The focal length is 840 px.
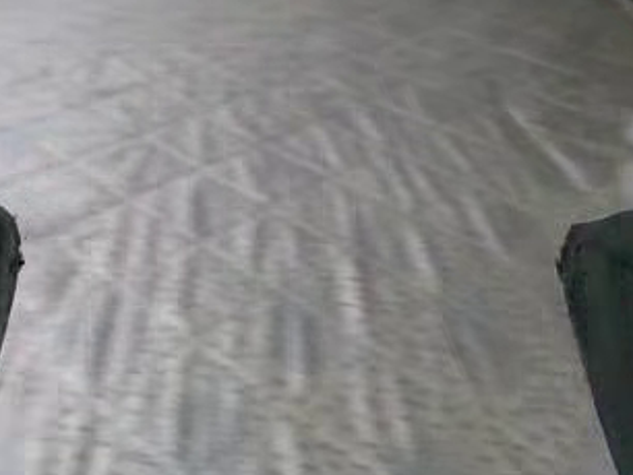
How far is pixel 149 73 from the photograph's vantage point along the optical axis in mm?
1022

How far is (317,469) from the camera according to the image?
56.5 centimetres

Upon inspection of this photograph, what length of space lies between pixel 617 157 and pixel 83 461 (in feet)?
2.218

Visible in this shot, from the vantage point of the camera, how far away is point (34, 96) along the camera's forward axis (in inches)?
37.13

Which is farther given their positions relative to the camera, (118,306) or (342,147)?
(342,147)

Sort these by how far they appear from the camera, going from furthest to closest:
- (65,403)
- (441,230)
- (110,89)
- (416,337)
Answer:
(110,89) > (441,230) > (416,337) > (65,403)

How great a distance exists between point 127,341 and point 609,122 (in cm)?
65.9

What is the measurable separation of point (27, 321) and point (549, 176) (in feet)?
1.829

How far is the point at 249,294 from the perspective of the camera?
2.305 feet

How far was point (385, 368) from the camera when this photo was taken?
0.652 meters

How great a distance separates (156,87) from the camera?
39.04 inches

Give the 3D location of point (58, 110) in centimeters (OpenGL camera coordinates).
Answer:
(-29.3, 14.4, -92.2)

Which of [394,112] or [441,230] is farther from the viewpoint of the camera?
[394,112]

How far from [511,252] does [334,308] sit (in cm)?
19.3

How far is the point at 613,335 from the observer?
0.097m

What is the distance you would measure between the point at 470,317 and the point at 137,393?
282 millimetres

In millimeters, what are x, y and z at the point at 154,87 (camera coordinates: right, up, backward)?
(-197, 180, -991)

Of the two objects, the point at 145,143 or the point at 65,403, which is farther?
the point at 145,143

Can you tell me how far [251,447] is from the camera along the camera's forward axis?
0.574 m

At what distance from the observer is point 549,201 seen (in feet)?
2.867

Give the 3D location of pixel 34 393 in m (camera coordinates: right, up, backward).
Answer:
(-0.202, -0.111, -0.586)

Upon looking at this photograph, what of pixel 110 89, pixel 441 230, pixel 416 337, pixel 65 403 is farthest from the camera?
pixel 110 89

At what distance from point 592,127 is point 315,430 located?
23.23 inches
